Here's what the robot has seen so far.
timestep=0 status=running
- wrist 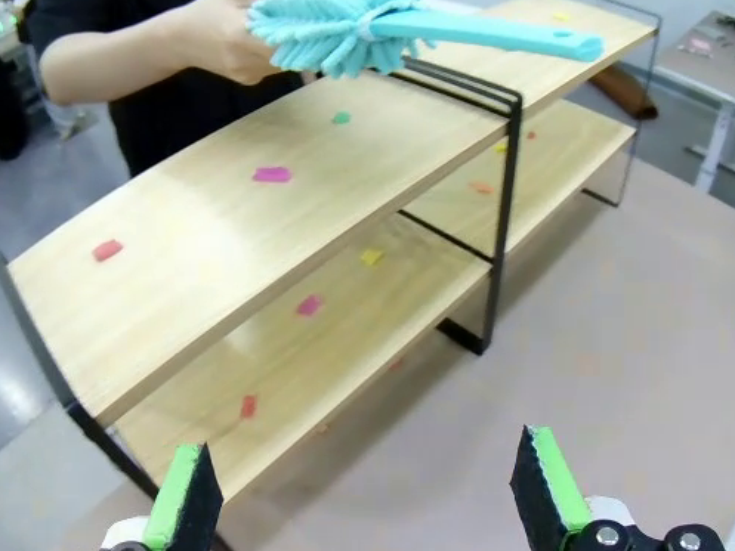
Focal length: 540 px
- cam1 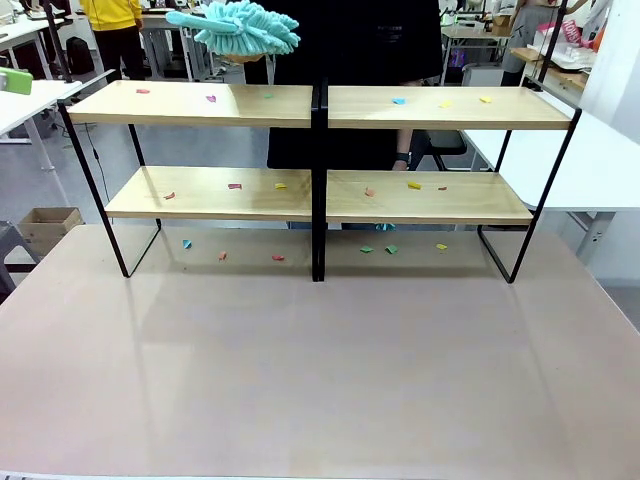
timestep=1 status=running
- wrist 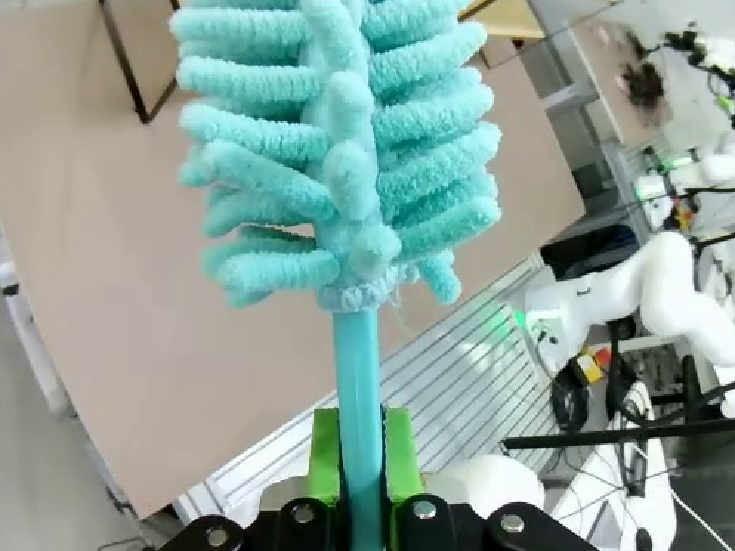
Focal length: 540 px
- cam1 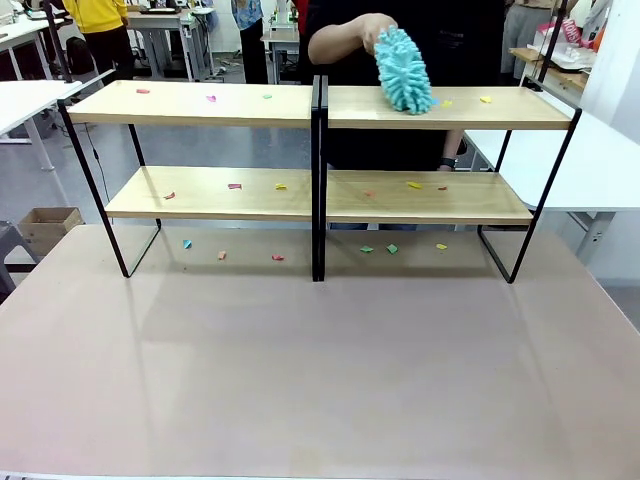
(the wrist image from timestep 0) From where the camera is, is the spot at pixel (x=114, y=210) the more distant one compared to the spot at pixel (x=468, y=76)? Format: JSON {"estimate": false}
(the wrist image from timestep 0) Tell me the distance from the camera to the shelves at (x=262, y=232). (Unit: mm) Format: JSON {"estimate_mm": 355}
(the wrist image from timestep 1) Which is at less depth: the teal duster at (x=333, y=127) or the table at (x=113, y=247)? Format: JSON {"estimate": "teal duster"}
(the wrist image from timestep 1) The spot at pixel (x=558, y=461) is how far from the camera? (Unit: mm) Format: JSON {"estimate_mm": 1155}
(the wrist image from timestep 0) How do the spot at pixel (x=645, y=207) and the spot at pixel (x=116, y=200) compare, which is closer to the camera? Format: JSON {"estimate": "spot at pixel (x=116, y=200)"}
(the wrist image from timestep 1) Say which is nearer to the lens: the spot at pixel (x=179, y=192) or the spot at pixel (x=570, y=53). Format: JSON {"estimate": "spot at pixel (x=179, y=192)"}
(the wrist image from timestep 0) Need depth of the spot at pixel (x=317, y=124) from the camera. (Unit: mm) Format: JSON {"estimate_mm": 448}
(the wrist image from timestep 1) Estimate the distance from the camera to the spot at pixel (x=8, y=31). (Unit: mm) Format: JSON {"estimate_mm": 489}
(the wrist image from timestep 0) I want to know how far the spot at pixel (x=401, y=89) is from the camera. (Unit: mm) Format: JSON {"estimate_mm": 481}
